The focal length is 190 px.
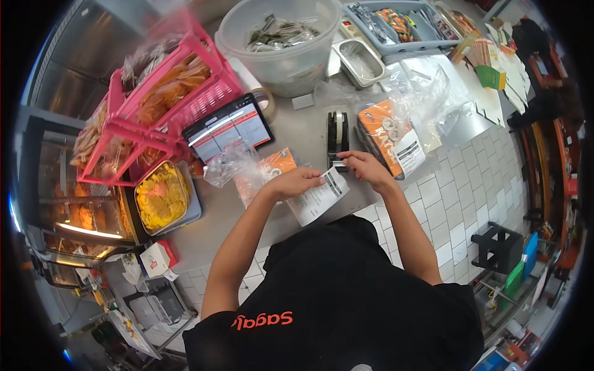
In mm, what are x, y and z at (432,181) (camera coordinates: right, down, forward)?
(1069, 0, 1301)

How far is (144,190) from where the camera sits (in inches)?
21.81

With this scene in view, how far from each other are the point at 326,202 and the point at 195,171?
0.461 meters

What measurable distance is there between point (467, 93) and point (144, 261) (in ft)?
4.790

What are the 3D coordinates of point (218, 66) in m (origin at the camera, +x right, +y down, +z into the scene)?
(-0.199, -0.275, 0.365)

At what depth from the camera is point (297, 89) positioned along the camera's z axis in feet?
1.687

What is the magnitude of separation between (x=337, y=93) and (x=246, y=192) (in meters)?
0.367

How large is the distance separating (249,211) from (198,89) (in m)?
0.333

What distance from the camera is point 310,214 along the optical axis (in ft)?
1.446

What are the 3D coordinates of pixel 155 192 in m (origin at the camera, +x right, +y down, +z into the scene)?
(-0.539, 0.041, 0.551)

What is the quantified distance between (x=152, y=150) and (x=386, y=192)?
0.779m

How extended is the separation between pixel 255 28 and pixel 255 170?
1.438 feet

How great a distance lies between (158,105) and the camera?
14.79 inches

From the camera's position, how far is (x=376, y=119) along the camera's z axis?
0.415 metres

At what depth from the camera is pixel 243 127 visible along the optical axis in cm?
50.9

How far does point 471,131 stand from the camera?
522 mm

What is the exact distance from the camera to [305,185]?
0.406m

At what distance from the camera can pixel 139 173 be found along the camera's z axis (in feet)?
2.088
